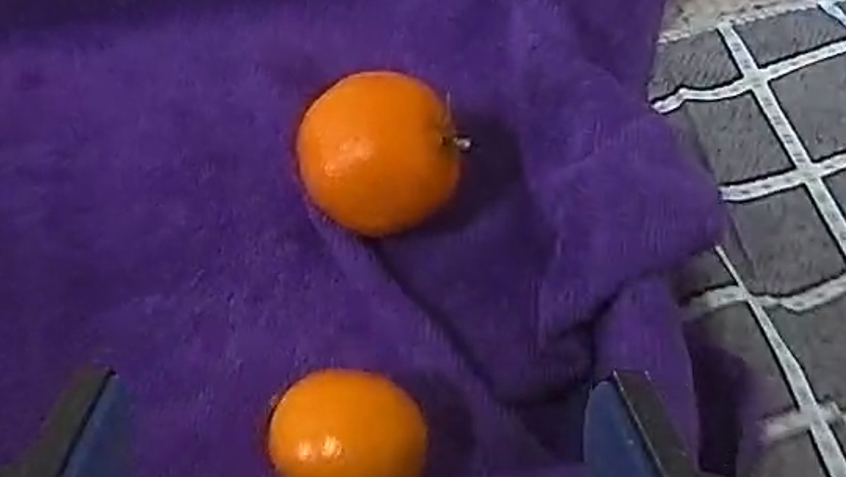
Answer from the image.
Q: how wide the orange at (381, 154) is in cm?
A: 4.1
